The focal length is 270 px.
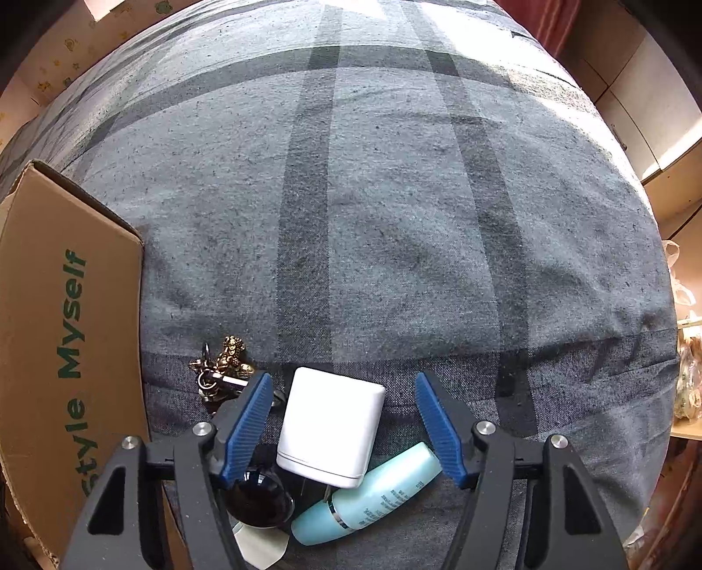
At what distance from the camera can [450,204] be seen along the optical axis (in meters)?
0.14

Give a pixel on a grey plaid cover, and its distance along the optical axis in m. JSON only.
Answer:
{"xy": [395, 219], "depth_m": 0.141}

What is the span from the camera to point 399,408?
0.411ft

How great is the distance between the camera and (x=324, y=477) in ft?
0.33

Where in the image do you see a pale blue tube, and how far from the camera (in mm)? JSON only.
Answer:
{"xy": [373, 496], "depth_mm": 103}

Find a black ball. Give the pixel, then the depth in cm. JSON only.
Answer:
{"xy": [259, 498], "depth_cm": 9.4}

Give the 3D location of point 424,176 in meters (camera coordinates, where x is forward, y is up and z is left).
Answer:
(0.147, 0.079, -0.048)

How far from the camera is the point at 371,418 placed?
0.349 feet

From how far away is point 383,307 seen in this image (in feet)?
0.44

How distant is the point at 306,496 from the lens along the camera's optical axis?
4.75 inches

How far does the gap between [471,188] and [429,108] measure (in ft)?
0.26

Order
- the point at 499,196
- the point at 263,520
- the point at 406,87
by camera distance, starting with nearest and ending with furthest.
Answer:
the point at 263,520
the point at 499,196
the point at 406,87

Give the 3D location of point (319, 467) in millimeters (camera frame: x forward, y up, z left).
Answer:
(102, -71, 11)

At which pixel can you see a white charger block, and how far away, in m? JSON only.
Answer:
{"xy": [331, 427], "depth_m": 0.106}

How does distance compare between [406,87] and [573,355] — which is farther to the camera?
[406,87]

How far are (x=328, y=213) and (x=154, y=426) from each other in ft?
0.57

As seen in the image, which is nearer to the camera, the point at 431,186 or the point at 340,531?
the point at 340,531

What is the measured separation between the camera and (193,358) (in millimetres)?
138

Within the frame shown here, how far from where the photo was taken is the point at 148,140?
0.17 metres

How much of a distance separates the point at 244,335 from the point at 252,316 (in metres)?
0.01

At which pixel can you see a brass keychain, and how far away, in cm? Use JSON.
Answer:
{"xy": [222, 366], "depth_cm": 12.8}

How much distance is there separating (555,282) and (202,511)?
194 mm

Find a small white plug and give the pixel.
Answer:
(259, 544)
